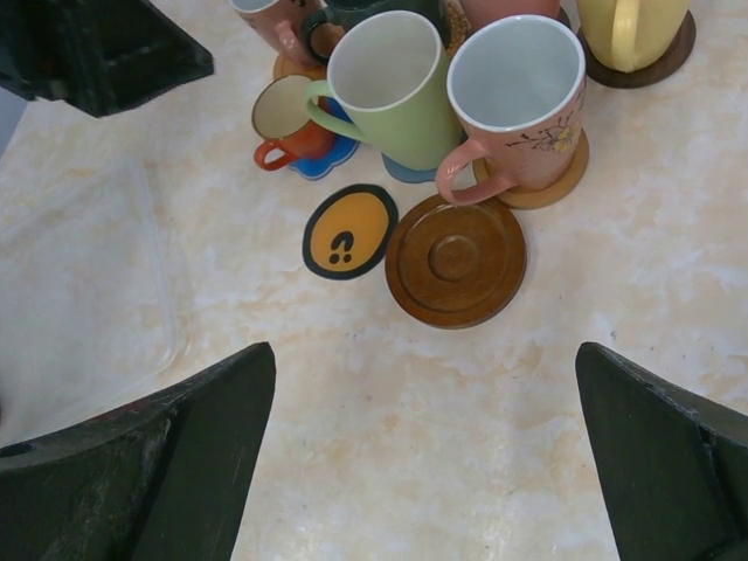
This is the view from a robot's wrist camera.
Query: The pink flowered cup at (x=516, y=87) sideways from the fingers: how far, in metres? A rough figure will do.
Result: 0.06 metres to the right.
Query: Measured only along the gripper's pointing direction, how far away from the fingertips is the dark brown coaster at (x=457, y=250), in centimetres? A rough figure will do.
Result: ~19 centimetres.
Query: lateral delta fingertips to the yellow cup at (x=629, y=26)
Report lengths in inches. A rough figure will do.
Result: 5 inches to the right.
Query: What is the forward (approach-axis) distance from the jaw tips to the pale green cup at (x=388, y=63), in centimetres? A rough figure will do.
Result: ~28 centimetres.
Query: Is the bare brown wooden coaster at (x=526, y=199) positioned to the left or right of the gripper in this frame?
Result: Right.
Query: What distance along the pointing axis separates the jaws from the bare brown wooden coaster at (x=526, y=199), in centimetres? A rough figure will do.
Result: ~22 centimetres.
